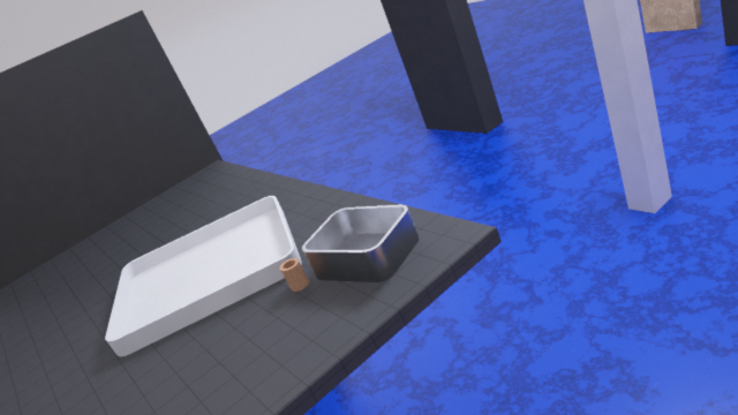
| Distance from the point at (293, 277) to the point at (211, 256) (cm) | 30 |
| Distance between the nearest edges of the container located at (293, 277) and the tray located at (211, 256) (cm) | 3 |
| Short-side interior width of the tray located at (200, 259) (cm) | 29 |
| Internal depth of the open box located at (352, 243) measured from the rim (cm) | 5 |
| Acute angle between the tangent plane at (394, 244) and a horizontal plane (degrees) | 90 |
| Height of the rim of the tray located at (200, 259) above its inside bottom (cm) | 3 |
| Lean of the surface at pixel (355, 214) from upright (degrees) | 2 |
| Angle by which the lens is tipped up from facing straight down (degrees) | 65 |
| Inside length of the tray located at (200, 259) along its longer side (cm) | 32 |
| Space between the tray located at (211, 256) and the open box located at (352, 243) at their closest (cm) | 5 |
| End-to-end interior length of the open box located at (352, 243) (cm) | 14 |
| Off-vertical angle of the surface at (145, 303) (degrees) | 90 |
